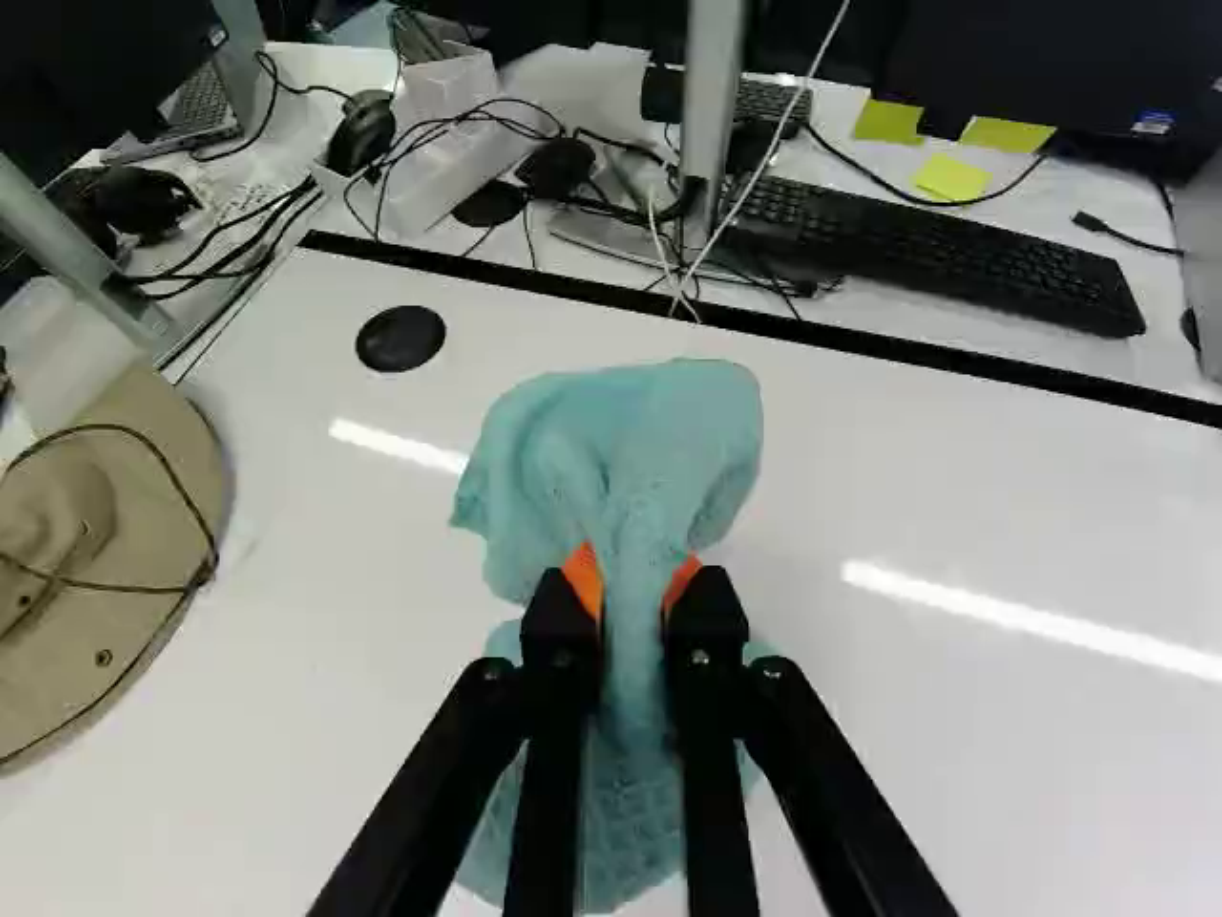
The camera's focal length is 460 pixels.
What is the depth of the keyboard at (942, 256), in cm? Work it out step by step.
Real span ~ 41.2 cm
Edge pixels: (742, 209), (1134, 301)
Span in the image = sqrt((1134 - 742)**2 + (301 - 209)**2) = 403 px
Depth = focal length * real span / span in the image = 460 * 41.2 / 403 = 47.0 cm
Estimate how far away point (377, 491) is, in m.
0.39
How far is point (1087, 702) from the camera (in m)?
0.31
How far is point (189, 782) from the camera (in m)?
0.29
